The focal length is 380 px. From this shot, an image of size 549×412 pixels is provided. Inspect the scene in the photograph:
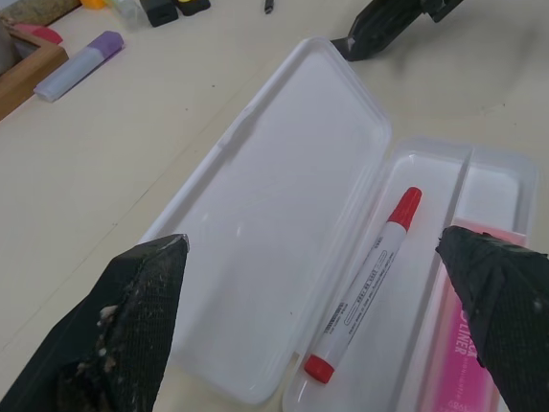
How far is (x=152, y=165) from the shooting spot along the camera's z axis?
0.313 meters

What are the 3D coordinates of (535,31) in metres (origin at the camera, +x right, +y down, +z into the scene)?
(0.230, -0.155, 0.325)

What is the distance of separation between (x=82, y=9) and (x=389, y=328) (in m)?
0.586

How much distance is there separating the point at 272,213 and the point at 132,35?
384 mm

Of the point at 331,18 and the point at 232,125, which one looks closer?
the point at 232,125

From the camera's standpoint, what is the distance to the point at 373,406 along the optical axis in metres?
0.170

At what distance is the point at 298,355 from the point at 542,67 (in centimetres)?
29.8

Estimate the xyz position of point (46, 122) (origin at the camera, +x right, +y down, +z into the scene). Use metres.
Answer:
(-0.228, -0.084, 0.383)

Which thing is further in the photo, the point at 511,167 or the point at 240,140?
the point at 511,167

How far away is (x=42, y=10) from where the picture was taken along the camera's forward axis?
0.507 metres

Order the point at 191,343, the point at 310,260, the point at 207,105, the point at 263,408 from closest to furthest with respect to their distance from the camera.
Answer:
1. the point at 191,343
2. the point at 263,408
3. the point at 310,260
4. the point at 207,105

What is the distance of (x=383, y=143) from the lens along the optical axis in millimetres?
258

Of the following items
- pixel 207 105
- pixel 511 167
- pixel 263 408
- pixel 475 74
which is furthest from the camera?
pixel 207 105

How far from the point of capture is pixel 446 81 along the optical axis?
0.304 metres

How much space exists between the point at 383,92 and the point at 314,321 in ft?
0.672

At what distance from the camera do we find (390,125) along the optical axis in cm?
26.1

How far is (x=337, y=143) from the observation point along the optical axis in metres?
0.234

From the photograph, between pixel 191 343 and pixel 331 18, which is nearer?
pixel 191 343

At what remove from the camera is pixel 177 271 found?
0.096 metres

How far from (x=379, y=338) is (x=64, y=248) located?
22.4cm

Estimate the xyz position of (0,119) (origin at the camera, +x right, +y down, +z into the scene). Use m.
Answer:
(-0.285, -0.090, 0.398)

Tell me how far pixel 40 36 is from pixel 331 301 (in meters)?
0.488

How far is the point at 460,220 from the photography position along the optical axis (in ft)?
0.718
